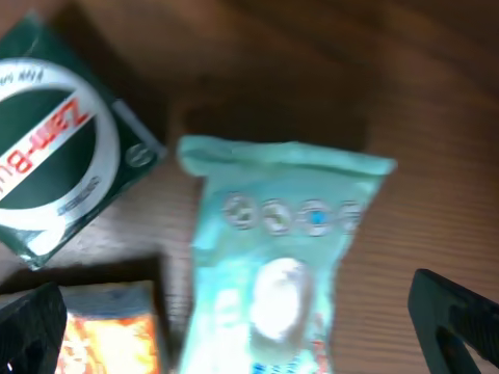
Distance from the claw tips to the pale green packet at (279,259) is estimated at 0.042 meters.
